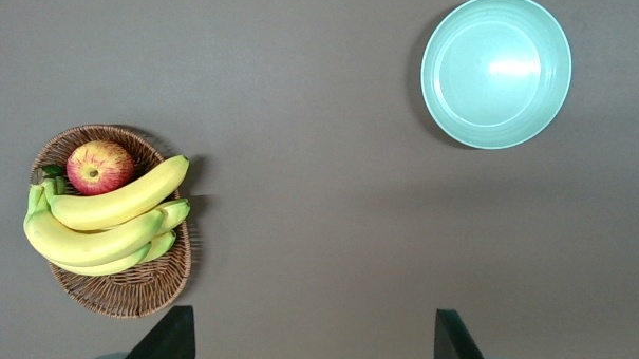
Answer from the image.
Question: How far does the smooth waxy banana at pixel <116, 207> lie from the point of view of this shot?
Answer: Roughly 49.5 cm.

Question: how much do we shift the wrist sideways to center the fingers on the smooth waxy banana at pixel <116, 207>
Answer: It's 26.4 cm to the left.

